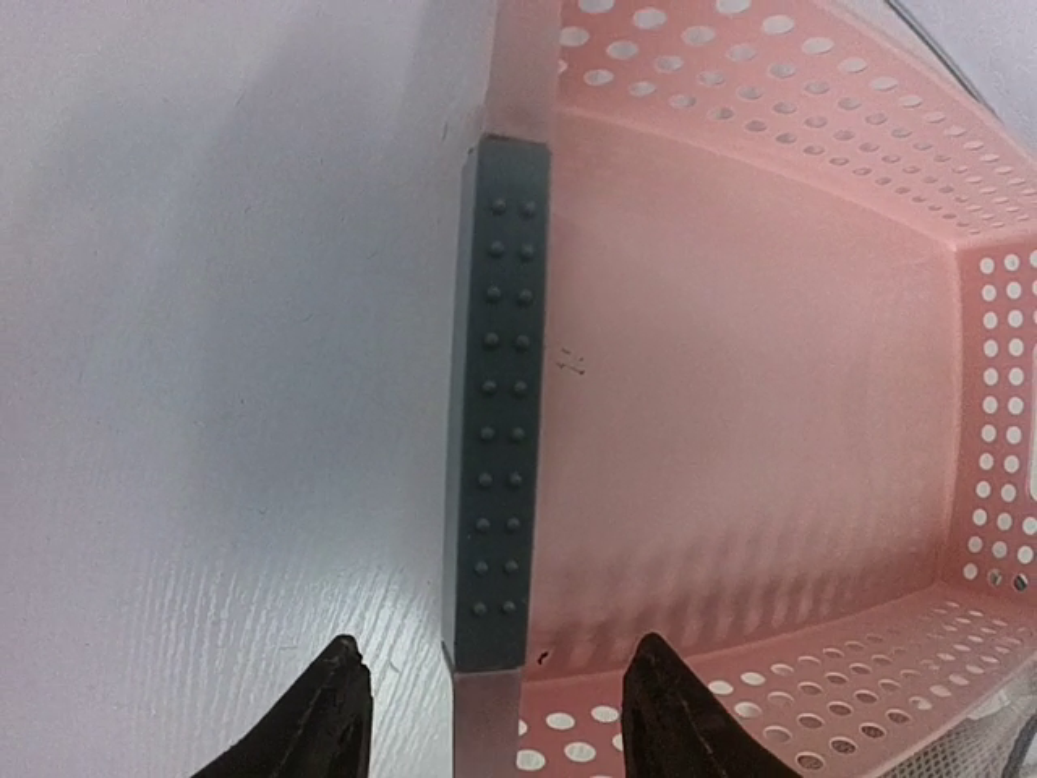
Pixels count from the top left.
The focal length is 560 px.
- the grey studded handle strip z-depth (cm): 7
